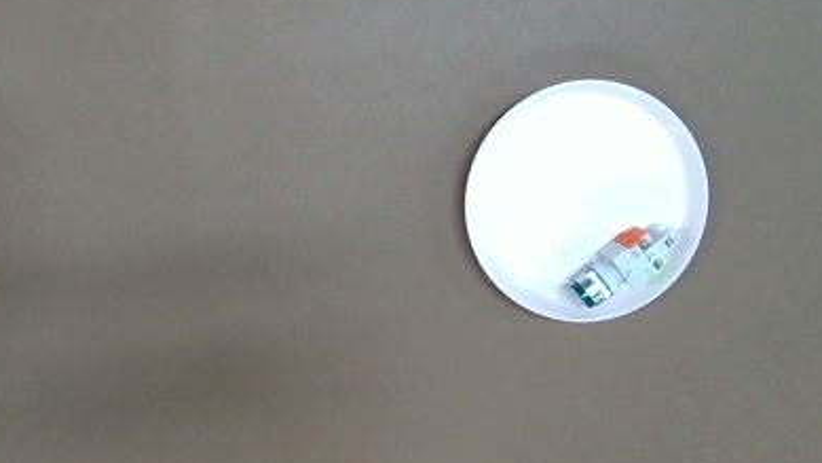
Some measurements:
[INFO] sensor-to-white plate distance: 629 mm
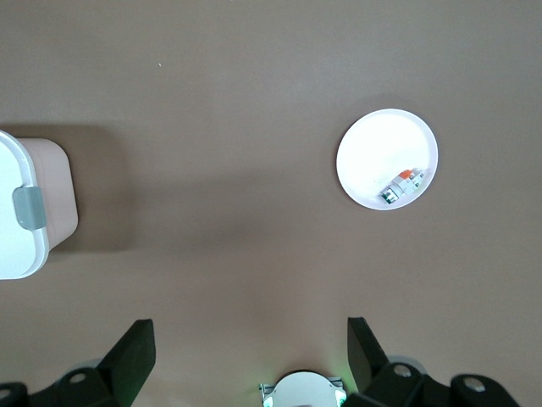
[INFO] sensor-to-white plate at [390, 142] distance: 603 mm
